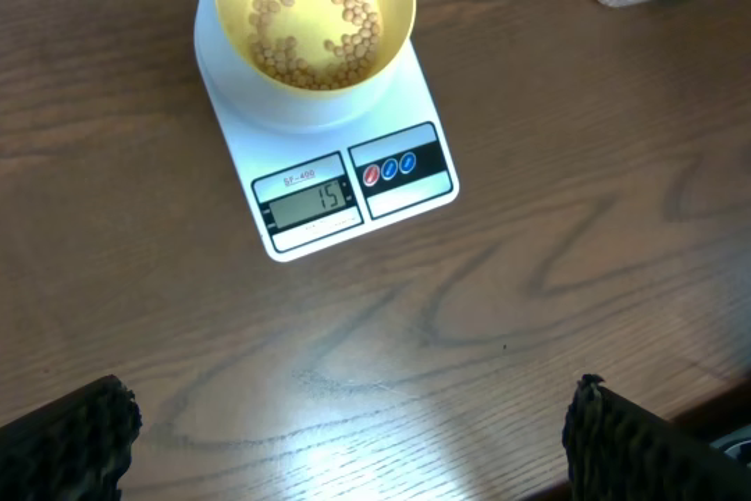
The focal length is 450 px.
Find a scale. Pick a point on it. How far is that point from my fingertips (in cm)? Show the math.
Where the fingertips would meet: at (350, 410), depth ≈ 9.5 cm
Scale: at (344, 164), depth ≈ 32.7 cm
Ahead = object depth - fingertip depth = 32.7 - 9.5 = 23.2 cm
Right of the fingertips ≈ -0.7 cm
Down from the fingertips ≈ -9.6 cm
Total distance = sqrt(ahead^2 + right^2 + down^2) = sqrt(23.2^2 + (-0.7)^2 + (-9.6)^2) = 25.1 cm
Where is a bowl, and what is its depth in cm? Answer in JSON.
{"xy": [310, 21], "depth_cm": 30.4}
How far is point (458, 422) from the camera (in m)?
0.351
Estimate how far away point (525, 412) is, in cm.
35.8
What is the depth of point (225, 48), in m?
0.274
